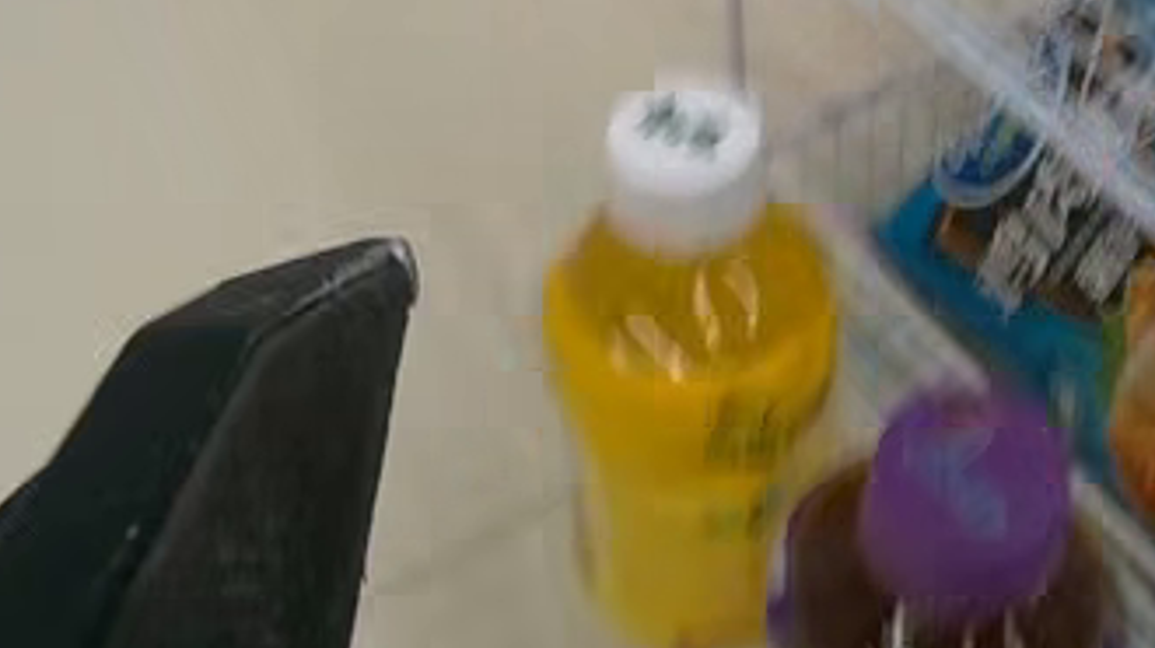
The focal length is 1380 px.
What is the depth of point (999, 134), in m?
0.357
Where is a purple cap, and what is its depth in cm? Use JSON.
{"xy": [964, 513], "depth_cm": 19.3}
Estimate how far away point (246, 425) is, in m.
0.071
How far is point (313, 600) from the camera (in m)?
0.081
